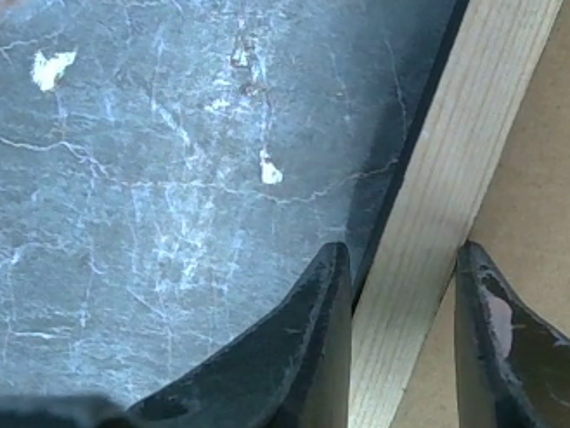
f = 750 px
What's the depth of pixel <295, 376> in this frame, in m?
about 0.085 meters
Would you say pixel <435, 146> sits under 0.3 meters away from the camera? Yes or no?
yes
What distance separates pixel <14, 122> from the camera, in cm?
about 16.4 centimeters
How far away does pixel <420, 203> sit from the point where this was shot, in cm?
about 13.8 centimeters
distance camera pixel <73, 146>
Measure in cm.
about 16.4 centimeters
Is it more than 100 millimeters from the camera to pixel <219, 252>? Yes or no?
yes
